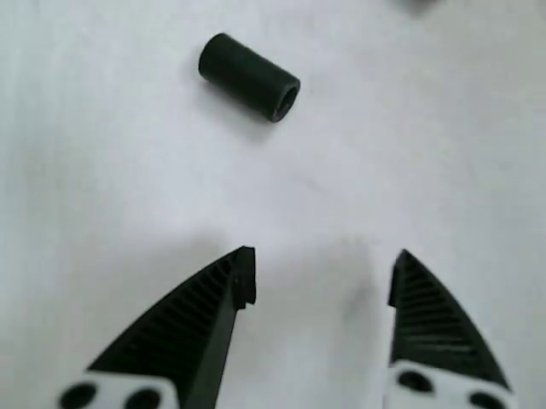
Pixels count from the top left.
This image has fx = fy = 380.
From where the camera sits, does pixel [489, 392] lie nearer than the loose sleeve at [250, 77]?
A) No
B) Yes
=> B) Yes
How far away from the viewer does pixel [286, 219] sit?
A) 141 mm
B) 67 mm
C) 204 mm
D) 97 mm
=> A) 141 mm
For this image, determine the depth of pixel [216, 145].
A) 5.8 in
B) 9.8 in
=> A) 5.8 in
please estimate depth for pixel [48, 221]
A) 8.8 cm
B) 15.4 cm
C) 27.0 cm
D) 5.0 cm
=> B) 15.4 cm
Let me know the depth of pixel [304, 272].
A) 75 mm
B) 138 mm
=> B) 138 mm
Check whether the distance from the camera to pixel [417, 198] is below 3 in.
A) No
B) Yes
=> A) No
